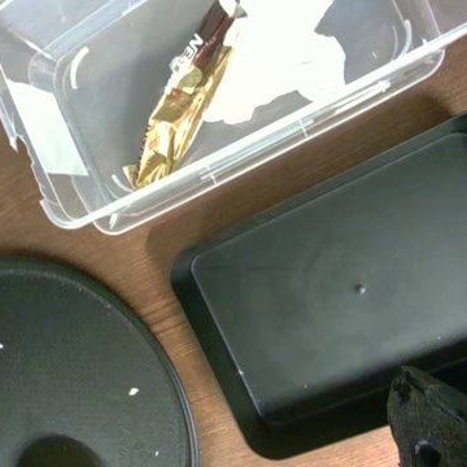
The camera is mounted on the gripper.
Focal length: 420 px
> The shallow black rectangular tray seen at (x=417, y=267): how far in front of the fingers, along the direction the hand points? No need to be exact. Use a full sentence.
Along the tool axis, the shallow black rectangular tray seen at (x=417, y=267) sits beyond the tool tip by 0.22m.
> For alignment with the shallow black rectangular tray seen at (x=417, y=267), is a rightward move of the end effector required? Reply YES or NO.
YES
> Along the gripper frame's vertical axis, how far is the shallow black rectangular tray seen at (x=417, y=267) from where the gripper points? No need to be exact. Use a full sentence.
The up/down move of the end effector in its own frame that lines it up with the shallow black rectangular tray seen at (x=417, y=267) is 0.09m down.
